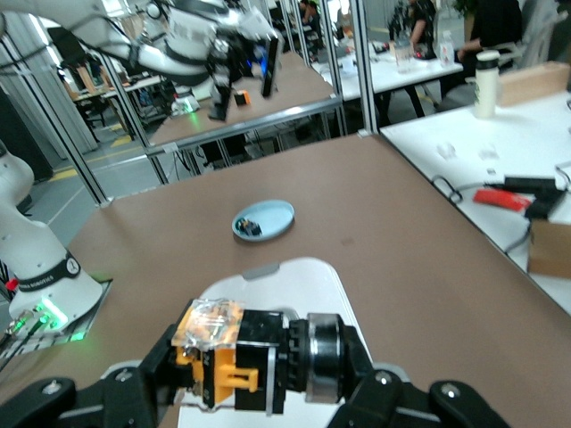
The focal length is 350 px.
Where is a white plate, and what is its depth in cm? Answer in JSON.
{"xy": [274, 214], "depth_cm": 101.2}
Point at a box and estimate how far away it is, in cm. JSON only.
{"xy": [550, 238], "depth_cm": 66.1}
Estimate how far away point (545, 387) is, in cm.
47.7
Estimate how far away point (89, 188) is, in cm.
138.1
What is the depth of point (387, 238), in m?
0.821
